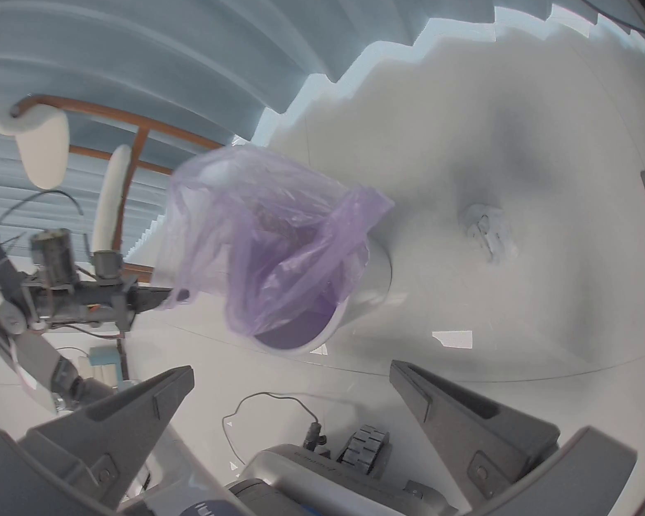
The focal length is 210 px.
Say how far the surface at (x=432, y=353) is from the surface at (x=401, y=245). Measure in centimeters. Best guess: 21.0 cm.
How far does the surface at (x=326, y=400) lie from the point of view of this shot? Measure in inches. That's 18.2 in.
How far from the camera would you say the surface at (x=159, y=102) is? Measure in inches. Roughly 18.1 in from the viewpoint.
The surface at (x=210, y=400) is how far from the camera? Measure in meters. Roughly 0.755 m.
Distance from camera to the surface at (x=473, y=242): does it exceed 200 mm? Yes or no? yes
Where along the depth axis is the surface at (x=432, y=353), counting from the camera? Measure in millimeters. Looks like 354 mm.
